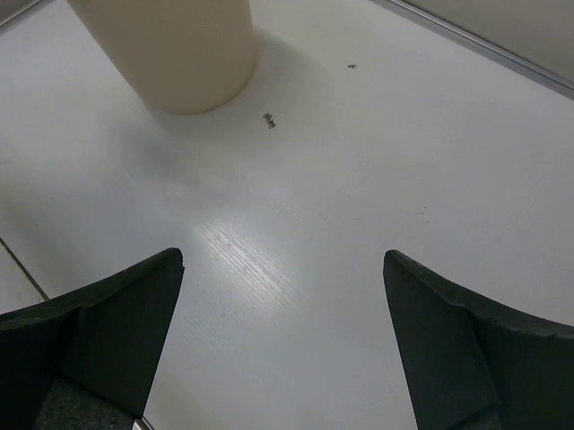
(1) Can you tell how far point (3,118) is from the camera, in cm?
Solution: 57.8 cm
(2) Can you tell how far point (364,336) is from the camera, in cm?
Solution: 40.8 cm
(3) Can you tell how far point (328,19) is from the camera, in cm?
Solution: 62.3 cm
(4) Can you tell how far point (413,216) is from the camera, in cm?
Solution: 46.3 cm
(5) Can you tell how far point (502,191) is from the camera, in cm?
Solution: 47.0 cm
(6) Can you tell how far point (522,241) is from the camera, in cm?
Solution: 44.0 cm
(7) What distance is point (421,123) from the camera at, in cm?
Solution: 52.2 cm
